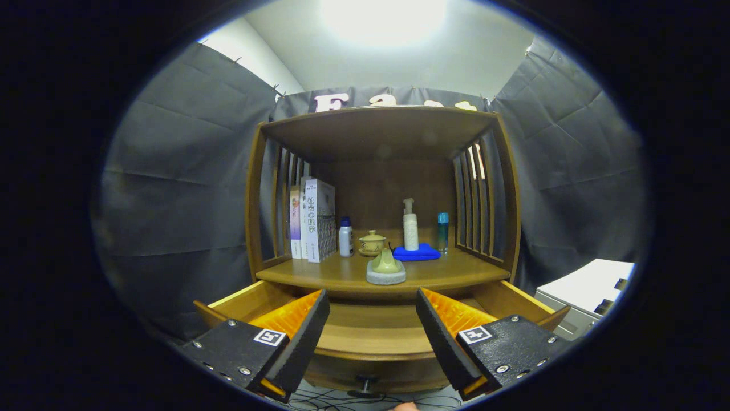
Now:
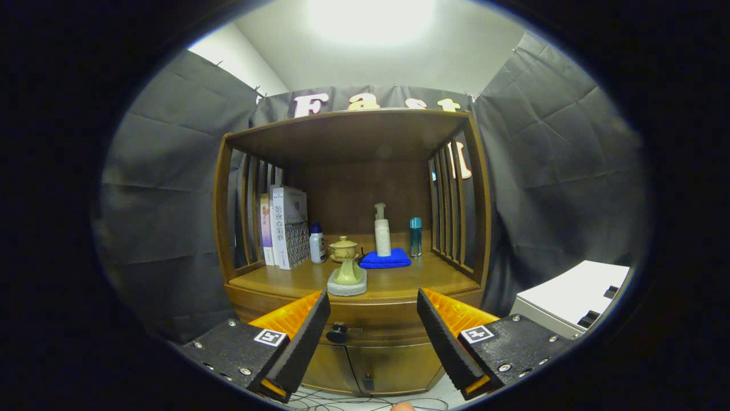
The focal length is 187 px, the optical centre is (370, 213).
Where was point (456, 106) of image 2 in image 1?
[473, 108]
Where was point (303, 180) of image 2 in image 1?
[330, 174]
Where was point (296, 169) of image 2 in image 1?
[324, 163]
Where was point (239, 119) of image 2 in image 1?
[260, 116]
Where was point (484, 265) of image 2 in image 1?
[515, 254]
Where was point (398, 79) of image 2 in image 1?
[416, 81]
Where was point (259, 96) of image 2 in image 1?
[277, 94]
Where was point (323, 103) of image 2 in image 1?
[343, 102]
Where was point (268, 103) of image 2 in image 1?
[288, 101]
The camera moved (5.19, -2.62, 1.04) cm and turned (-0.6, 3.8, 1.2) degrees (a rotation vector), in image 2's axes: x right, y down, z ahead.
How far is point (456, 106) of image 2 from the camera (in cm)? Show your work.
In image 1: (473, 108)
Lens distortion: too large to triangulate
Depth by eye ≈ 122.2 cm
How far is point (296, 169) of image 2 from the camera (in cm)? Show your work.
In image 1: (324, 163)
Lens distortion: too large to triangulate
Depth by eye ≈ 64.5 cm
